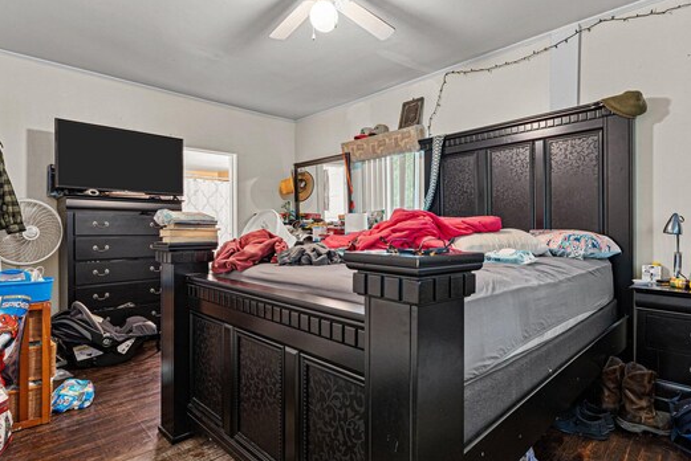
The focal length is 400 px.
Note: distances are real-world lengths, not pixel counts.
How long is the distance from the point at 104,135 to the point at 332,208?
2.43 metres

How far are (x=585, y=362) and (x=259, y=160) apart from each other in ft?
14.6

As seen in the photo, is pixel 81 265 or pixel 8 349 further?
pixel 81 265

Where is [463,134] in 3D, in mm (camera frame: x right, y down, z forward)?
(1059, -858, 3433)

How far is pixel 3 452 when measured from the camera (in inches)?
79.0

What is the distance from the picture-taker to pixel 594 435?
1980 millimetres

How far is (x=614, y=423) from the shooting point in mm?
2111

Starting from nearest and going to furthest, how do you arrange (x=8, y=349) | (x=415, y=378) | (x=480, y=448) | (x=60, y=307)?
1. (x=415, y=378)
2. (x=480, y=448)
3. (x=8, y=349)
4. (x=60, y=307)

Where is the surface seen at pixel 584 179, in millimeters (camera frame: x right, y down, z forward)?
(1708, -365, 2695)

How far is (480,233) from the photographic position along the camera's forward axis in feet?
7.87

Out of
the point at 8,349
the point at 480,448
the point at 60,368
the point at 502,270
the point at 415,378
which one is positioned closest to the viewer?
the point at 415,378

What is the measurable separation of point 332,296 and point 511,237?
54.4 inches

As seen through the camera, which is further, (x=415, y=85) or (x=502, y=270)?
(x=415, y=85)

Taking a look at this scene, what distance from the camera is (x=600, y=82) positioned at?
2.71 metres

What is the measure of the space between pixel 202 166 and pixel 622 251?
6.19m

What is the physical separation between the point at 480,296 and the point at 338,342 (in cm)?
45

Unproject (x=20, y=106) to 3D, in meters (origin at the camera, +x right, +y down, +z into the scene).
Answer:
(-2.82, -1.09, 3.67)

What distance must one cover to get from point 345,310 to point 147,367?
8.75ft

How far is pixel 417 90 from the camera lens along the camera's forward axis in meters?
4.06

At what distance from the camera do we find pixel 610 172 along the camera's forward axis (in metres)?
2.54

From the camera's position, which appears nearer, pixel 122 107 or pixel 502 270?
pixel 502 270

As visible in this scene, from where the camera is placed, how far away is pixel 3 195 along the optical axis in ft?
8.99

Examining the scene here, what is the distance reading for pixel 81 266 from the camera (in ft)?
11.6
